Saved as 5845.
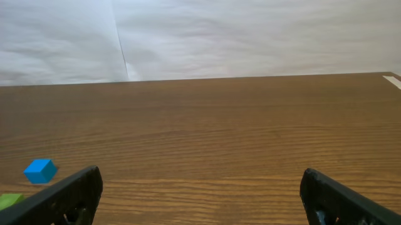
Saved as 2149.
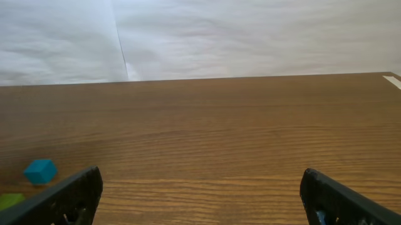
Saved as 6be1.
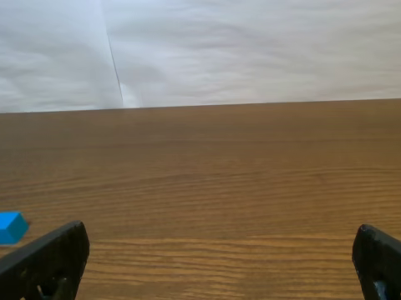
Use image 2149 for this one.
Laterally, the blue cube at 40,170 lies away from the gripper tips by 24.3 cm to the left.
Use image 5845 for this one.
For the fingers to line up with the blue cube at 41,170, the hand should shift 24.3 cm to the left.
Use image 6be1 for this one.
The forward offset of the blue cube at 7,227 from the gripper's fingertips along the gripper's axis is 15.3 cm.
